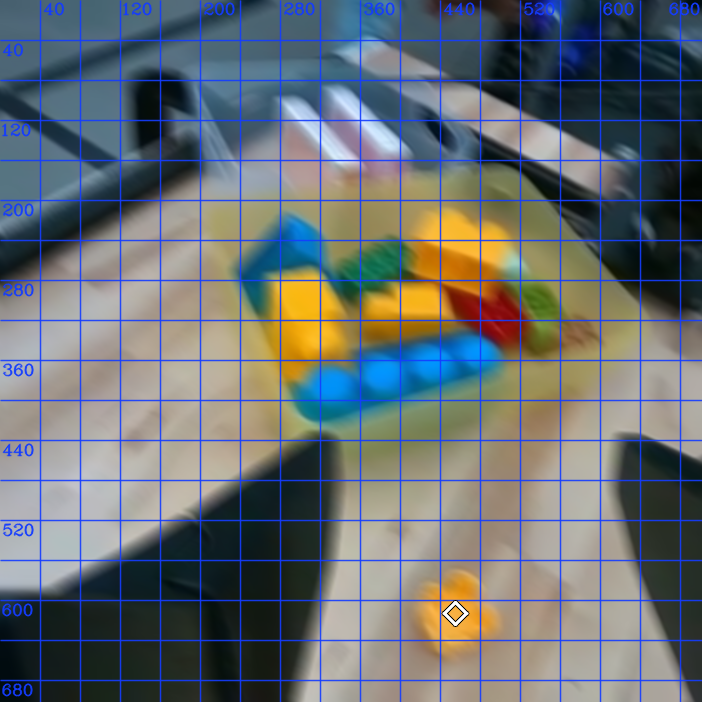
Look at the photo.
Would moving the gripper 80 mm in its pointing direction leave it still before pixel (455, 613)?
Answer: Yes
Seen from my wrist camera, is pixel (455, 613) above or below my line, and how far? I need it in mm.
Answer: Down by 184 mm
